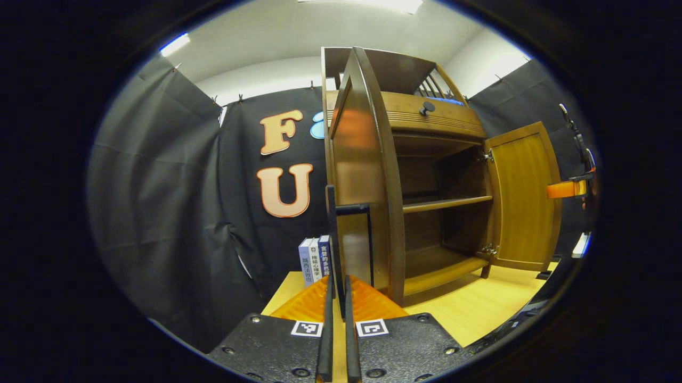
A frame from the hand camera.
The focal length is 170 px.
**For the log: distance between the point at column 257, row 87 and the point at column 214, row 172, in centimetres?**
~83.9 cm.

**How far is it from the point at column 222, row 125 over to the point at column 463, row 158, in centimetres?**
~140.8 cm.

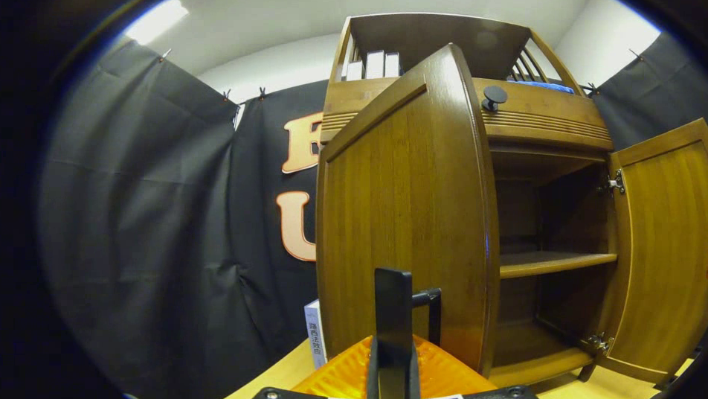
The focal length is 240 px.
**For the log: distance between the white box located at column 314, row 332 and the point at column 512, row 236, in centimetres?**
~63.7 cm.

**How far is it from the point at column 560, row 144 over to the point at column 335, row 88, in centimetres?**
~41.3 cm.

